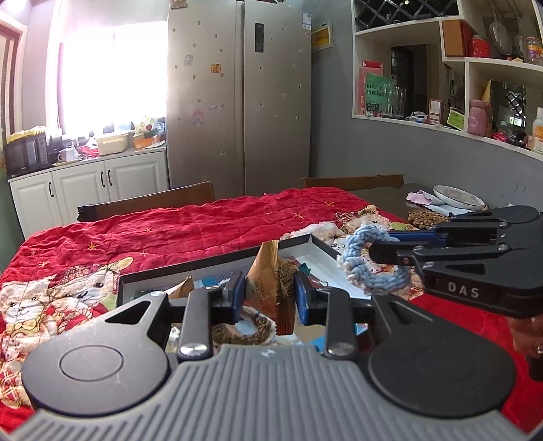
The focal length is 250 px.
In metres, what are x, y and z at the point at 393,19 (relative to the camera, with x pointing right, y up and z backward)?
(0.631, 0.994, -0.865)

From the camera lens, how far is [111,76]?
63.48 inches

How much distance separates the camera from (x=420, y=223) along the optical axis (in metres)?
0.590

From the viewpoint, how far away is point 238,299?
0.118 m

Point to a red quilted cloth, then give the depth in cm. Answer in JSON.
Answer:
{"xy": [190, 234], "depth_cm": 50.5}

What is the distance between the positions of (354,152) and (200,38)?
111.6 centimetres

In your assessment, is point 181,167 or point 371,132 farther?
point 181,167

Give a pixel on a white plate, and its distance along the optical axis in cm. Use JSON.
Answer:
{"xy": [458, 197], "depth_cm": 70.9}

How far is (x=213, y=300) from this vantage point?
0.352 feet

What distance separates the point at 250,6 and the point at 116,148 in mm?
1355

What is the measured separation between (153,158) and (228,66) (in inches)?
32.28

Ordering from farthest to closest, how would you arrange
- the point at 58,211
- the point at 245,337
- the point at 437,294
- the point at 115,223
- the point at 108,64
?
the point at 108,64
the point at 58,211
the point at 115,223
the point at 245,337
the point at 437,294

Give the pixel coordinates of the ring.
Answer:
(368, 263)

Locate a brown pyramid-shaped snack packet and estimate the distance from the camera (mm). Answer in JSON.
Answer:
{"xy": [270, 271], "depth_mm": 143}

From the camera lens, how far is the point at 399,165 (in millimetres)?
1106

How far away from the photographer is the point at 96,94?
1617 millimetres

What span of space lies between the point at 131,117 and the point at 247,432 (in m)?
2.287

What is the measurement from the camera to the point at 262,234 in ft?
1.689

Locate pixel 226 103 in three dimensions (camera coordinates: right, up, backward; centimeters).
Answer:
(-24.5, 65.2, -134.9)

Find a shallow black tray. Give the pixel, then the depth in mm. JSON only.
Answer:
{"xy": [217, 263], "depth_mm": 374}

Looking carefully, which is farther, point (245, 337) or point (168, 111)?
point (168, 111)

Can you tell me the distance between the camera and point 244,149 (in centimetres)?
149.7
